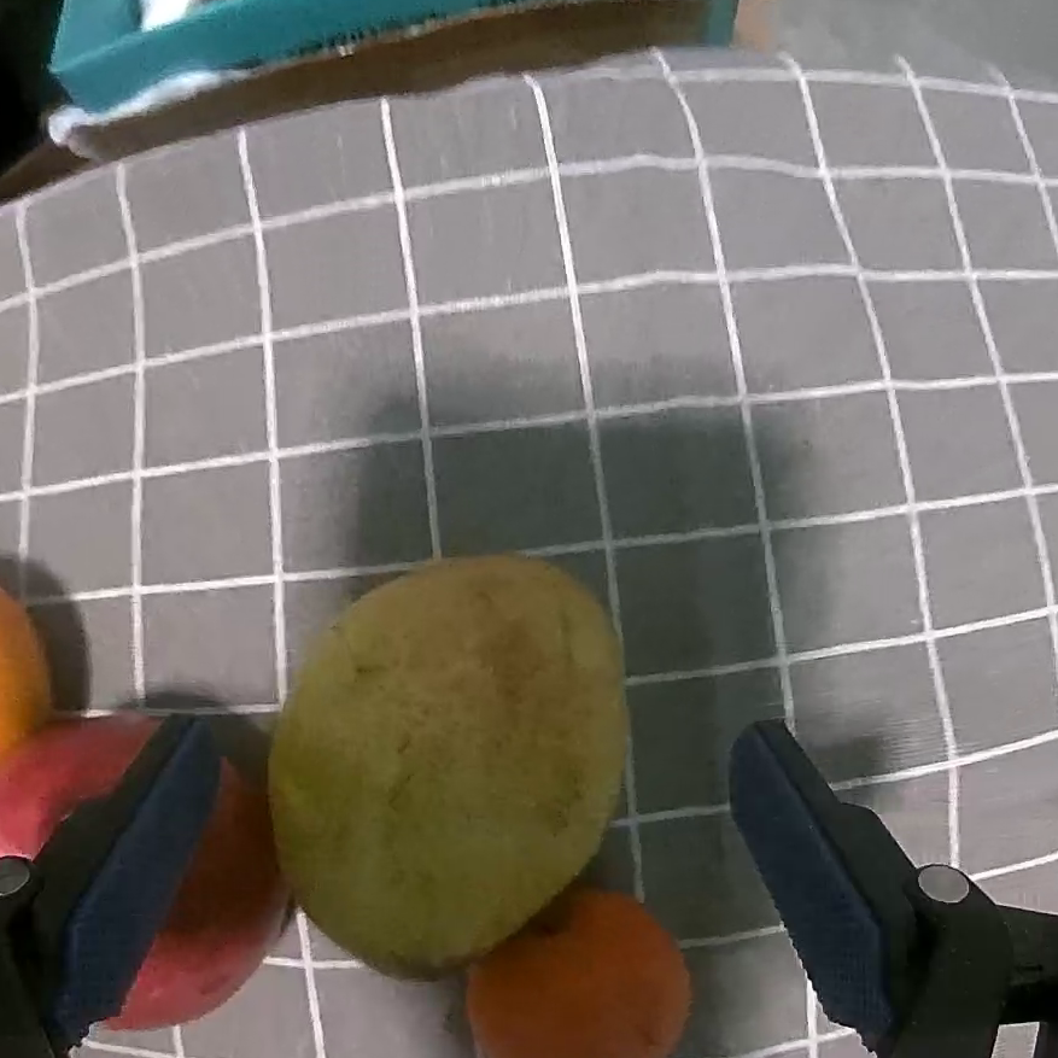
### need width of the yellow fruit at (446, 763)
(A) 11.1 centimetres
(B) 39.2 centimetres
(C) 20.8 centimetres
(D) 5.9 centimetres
(D)

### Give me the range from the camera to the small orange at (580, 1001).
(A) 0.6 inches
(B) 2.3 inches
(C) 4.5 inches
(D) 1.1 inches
(C)

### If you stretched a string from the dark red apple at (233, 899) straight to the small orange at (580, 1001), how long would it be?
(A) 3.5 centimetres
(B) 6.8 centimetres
(B)

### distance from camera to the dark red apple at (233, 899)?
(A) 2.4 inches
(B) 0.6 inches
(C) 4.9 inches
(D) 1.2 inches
(C)

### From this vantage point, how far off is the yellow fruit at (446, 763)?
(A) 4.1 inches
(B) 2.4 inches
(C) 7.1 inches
(A)

